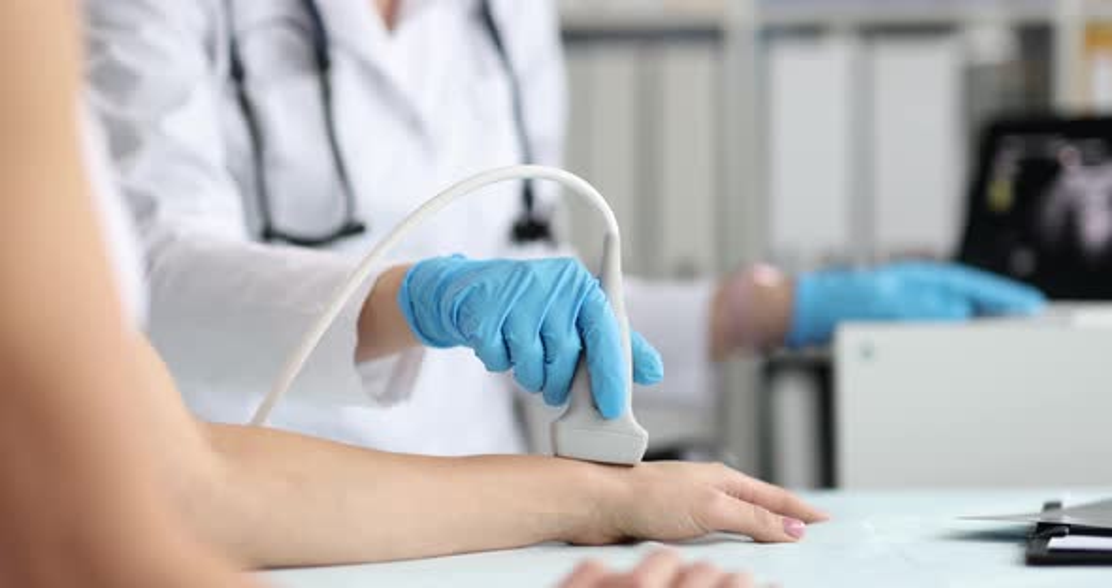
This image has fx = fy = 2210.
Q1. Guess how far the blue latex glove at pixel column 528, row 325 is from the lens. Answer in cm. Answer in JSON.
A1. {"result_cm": 140}

